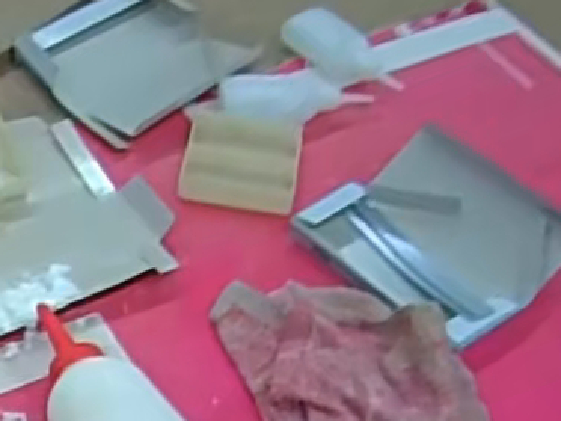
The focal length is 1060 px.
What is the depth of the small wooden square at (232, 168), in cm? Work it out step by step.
Opposite edges: (183, 155), (297, 173)
Physical size ≈ 7.3 cm
Apparent size = √((297 - 183)² + (173 - 155)²) = 115 px
Depth = focal length · physical size / apparent size = 1060 · 7.3 / 115 = 67.3 cm
